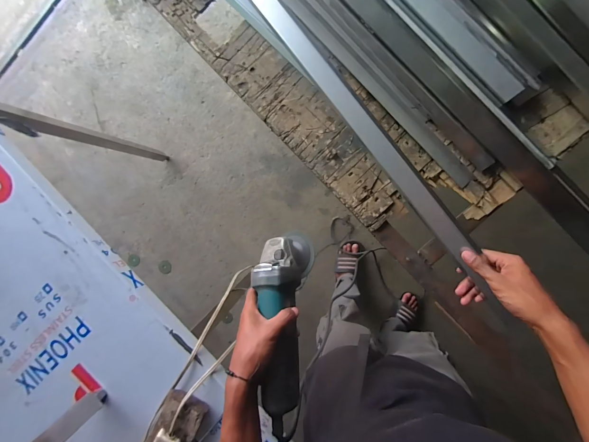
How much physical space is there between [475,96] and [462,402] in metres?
0.561

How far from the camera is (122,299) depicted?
1.756 feet

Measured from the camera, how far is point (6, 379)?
57.7 centimetres

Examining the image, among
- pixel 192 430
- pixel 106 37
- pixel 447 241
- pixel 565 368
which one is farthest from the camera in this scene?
pixel 106 37

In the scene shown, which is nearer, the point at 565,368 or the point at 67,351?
the point at 565,368

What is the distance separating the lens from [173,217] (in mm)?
1403

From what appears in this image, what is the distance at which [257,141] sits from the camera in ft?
4.276

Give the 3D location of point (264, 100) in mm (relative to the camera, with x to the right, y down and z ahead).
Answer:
(-55, -225, 516)

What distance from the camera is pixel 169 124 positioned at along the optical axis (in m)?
1.342

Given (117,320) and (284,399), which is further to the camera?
(117,320)

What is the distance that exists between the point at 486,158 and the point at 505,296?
0.748 ft

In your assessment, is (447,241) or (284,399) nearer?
(284,399)

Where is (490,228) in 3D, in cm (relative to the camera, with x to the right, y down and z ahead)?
(82.8, 3.3, 116.3)

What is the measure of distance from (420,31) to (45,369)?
0.961 meters

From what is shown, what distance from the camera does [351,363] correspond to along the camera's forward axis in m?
0.536

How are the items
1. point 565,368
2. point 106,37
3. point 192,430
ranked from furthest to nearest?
point 106,37
point 192,430
point 565,368

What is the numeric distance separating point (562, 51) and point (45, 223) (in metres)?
0.948

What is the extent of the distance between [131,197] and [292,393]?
54.11 inches

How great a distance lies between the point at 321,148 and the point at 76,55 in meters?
1.561

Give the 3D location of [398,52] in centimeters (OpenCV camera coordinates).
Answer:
(17.8, -29.0, 47.4)

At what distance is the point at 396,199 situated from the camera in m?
0.509

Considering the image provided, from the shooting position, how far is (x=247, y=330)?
16.27 inches

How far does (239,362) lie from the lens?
1.272ft
